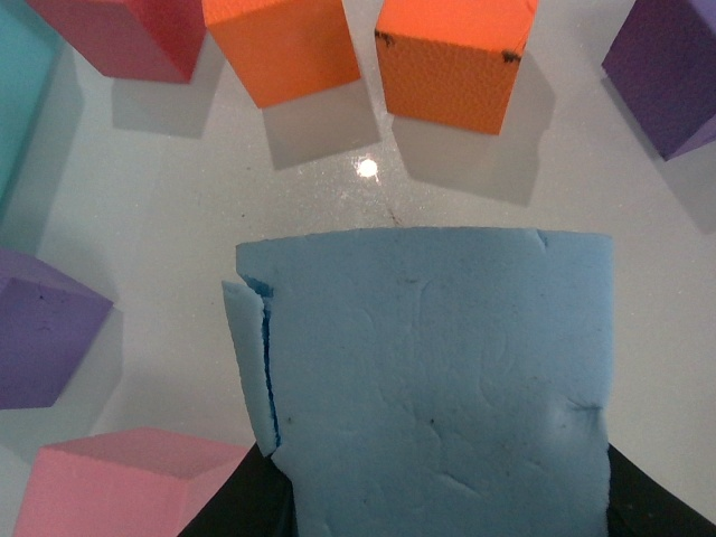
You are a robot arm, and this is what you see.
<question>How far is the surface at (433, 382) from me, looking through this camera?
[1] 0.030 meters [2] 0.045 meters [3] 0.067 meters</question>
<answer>[3]</answer>
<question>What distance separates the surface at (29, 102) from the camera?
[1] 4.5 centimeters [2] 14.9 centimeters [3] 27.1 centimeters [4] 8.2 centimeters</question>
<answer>[3]</answer>
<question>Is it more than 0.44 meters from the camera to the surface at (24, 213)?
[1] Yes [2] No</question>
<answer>[2]</answer>
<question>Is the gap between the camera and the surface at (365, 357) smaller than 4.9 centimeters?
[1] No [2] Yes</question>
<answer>[1]</answer>
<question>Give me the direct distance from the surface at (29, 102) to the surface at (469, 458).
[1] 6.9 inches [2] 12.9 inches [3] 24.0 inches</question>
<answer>[2]</answer>
